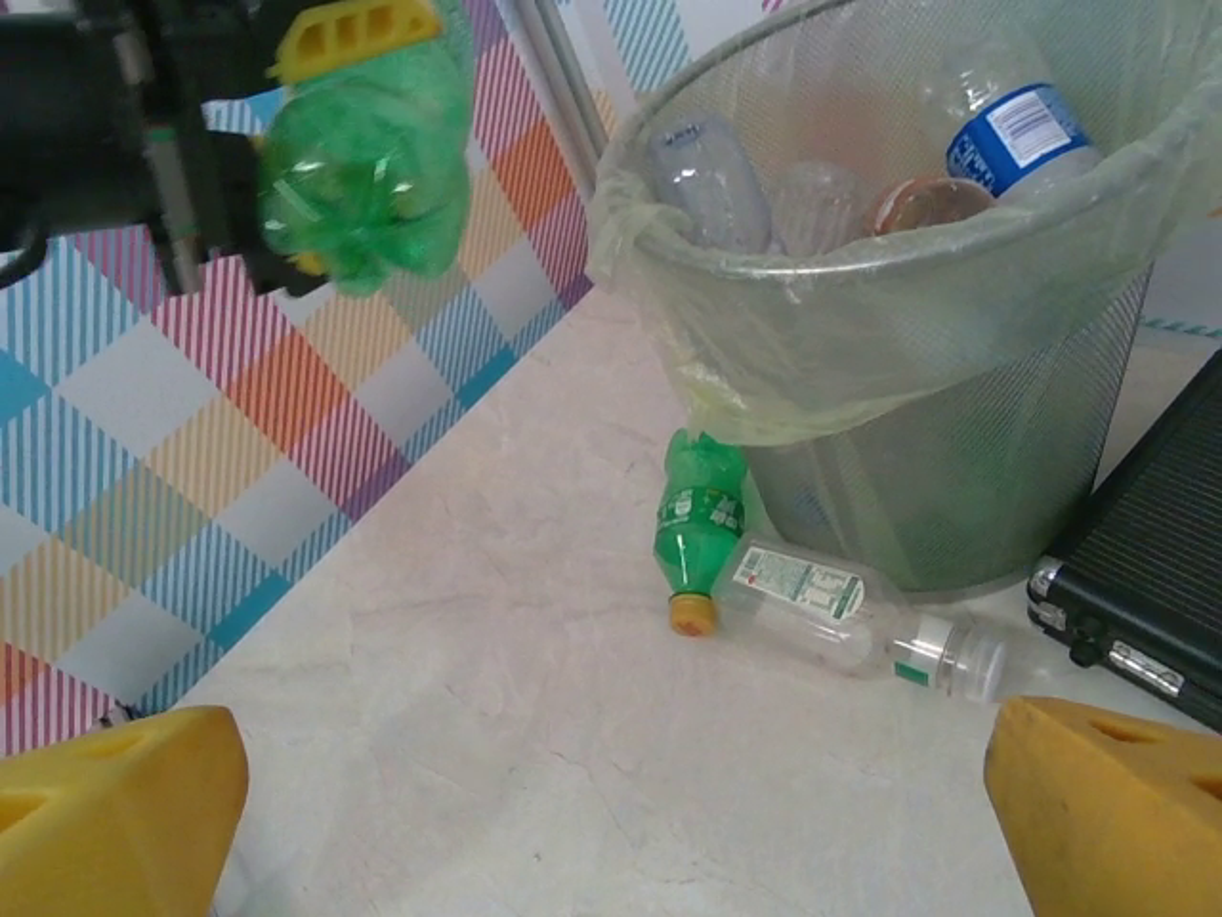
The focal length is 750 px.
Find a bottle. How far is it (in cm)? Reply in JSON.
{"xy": [833, 610], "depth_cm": 42.9}
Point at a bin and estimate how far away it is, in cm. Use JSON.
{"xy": [913, 386], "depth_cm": 31.2}
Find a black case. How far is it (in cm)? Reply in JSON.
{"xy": [1127, 587], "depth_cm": 37.1}
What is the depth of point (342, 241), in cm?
22.5
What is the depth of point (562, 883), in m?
0.444
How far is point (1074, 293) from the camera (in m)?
0.281
